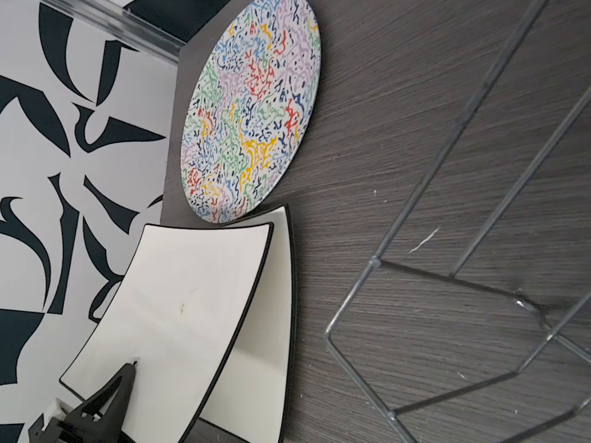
### Of the point at 574,337 and the point at 398,261, which lies nearer to the camera?
A) the point at 574,337 B) the point at 398,261
A

### Where along the depth axis is the point at 173,67, counting from the camera?
A) 335 mm B) 3315 mm C) 719 mm D) 1544 mm
C

### Estimate the camera's range to the point at 130,126.
A) 1251 mm B) 2429 mm C) 645 mm
C

### Need to know if the point at 264,385 is further from the camera than the point at 455,298.
A) No B) Yes
B

